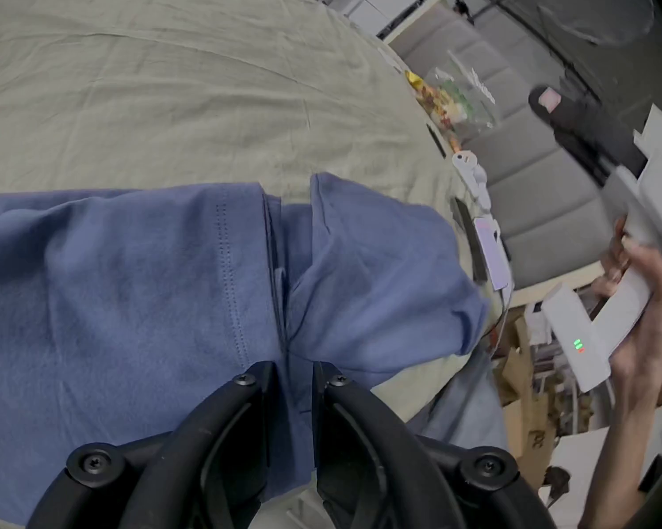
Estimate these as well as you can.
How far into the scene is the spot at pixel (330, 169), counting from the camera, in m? about 0.224 m
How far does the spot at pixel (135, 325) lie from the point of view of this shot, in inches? about 3.5 in
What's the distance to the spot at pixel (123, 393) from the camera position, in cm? about 7.7 cm
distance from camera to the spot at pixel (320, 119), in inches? about 9.6 in
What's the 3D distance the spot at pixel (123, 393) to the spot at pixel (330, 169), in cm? about 22.8 cm
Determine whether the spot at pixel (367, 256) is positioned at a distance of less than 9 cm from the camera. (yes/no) no
